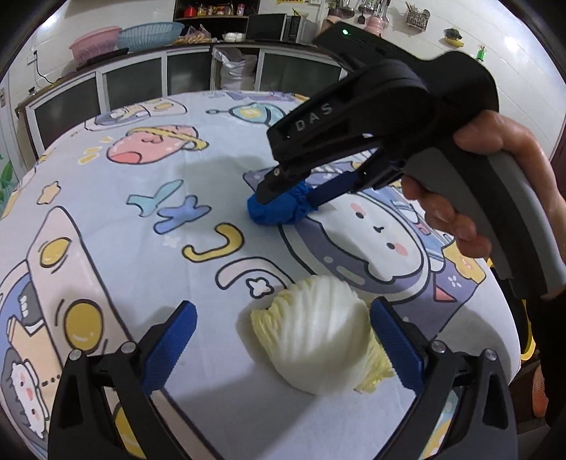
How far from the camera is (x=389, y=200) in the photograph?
0.885ft

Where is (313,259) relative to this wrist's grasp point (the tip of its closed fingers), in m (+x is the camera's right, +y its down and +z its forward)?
(0.026, -0.019, 0.054)

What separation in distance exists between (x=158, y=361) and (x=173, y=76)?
170.1 cm

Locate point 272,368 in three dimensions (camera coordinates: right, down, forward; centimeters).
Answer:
(-0.6, 7.9, 11.8)

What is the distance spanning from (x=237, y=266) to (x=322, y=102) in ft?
0.412

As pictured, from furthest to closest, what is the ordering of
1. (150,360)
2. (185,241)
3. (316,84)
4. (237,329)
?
(316,84)
(185,241)
(237,329)
(150,360)

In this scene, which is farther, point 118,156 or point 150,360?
point 118,156

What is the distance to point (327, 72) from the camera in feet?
3.268

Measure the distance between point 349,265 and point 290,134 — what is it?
127mm

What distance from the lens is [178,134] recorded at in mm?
291

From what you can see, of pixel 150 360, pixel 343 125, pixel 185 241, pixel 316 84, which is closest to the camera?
pixel 150 360

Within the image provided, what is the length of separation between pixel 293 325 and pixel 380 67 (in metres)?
0.133

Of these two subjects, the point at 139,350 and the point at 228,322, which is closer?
the point at 139,350

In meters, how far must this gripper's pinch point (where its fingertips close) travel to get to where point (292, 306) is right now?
0.018

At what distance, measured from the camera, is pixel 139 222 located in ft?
0.566

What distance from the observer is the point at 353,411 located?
10.1cm

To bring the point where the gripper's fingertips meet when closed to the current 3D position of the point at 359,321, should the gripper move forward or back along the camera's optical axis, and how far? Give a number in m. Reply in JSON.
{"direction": "back", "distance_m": 0.023}

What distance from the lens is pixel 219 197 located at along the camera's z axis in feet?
0.690

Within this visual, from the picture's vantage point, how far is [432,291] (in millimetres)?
179

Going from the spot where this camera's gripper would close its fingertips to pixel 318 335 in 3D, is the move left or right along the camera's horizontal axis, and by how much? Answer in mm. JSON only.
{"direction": "right", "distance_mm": 19}

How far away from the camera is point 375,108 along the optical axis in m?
0.076

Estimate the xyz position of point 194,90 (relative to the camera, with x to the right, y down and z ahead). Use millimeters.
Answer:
(-690, -1180, 1296)

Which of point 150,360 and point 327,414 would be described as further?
point 327,414

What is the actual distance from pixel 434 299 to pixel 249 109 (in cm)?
46.7

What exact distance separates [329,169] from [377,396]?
26.9 cm

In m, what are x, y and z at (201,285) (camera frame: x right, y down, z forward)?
(-0.059, 0.032, 0.147)

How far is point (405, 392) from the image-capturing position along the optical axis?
0.109 meters
